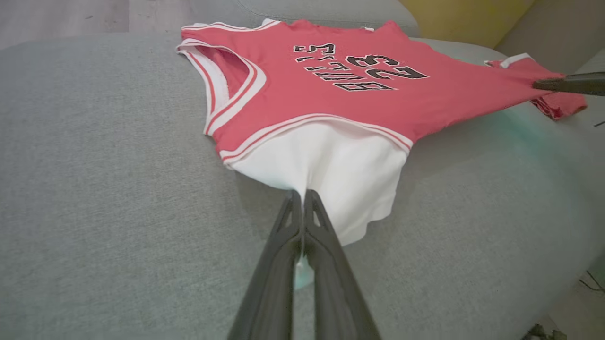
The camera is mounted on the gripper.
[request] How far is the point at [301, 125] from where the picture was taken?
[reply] ~6 inches
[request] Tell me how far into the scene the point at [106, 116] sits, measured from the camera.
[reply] ~8 inches
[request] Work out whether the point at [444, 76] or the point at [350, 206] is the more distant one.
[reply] the point at [444, 76]
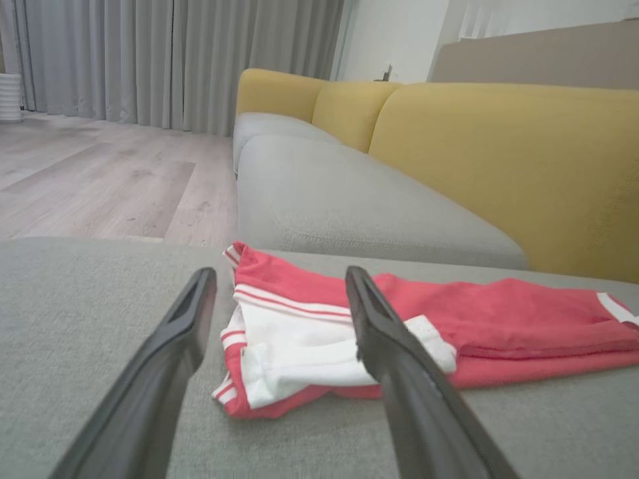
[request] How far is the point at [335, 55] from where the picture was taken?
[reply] ~130 inches
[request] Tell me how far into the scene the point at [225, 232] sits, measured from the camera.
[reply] ~49 inches
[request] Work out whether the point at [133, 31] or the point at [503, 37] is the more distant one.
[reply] the point at [133, 31]
